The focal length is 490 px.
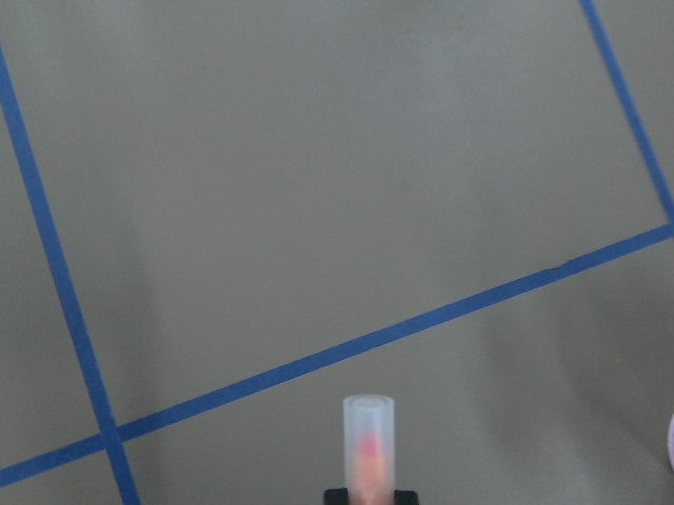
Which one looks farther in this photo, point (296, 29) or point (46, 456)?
point (296, 29)

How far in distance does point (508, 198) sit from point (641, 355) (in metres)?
0.142

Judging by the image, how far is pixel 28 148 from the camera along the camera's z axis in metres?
0.309

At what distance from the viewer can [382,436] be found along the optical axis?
14.6cm

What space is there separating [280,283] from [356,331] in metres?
0.058

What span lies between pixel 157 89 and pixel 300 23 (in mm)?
106

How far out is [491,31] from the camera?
1.135ft

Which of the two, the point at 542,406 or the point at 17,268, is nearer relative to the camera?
the point at 17,268

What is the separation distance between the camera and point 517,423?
0.322 metres

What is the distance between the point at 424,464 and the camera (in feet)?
1.031

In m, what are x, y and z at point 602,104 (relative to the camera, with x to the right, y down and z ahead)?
(0.190, -0.108, 0.349)

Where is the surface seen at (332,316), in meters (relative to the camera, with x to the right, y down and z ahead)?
(-0.003, 0.040, 0.317)

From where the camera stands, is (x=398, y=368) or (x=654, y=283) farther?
(x=654, y=283)

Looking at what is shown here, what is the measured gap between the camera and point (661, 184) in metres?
0.348

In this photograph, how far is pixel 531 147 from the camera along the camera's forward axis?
0.341 m

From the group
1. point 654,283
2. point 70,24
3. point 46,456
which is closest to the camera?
point 46,456

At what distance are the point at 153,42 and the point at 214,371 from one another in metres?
0.219

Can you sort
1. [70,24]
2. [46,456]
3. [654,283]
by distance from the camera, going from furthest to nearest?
[654,283] > [70,24] > [46,456]

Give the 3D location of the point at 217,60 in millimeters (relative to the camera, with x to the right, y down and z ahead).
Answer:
(-80, -130, 326)

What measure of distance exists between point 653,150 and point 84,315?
402mm

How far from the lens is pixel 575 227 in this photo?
33.9 centimetres

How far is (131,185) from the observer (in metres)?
0.313

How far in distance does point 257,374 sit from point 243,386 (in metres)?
0.011
